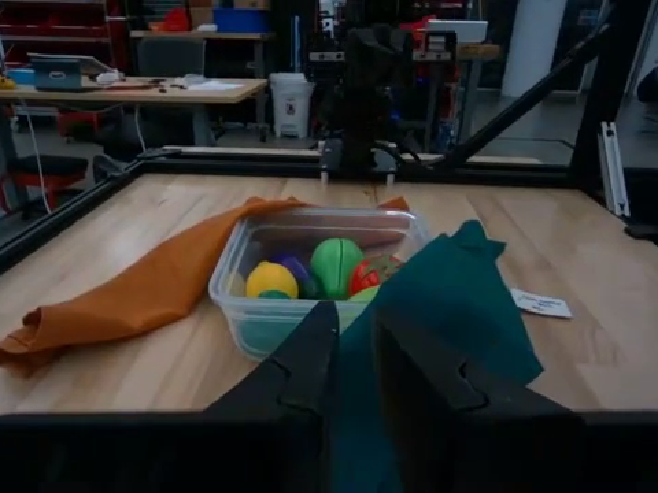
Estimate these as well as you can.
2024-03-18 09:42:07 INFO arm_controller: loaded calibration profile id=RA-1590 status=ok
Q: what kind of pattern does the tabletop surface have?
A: light wood grain planks
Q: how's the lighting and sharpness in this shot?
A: dim and a bit soft
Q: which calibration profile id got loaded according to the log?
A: the log says calibration profile RA-1590 was loaded.
Q: How far from the tupperware located at [265, 325] is the point at [141, 312]? Report lengths in centimeters. Tell me briefly.
A: Best guess: 13.5 cm.
Q: Along the viewing direction, how far away is the point at [67, 245]? Report lengths in centimeters. Answer in a sentence.
A: That's 50.7 cm.
Q: Looking at this photo, what's the depth of the point at [217, 39]? Report lengths in centimeters. Tell me briefly.
A: Roughly 433.6 cm.
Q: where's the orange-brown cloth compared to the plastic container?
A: it's lying on the table to the left of the container and runs behind it.
Q: Need depth of the tupperware located at [265, 325] from the camera. Report lengths in centimeters. Tell me briefly.
A: 30.0 cm from the camera.
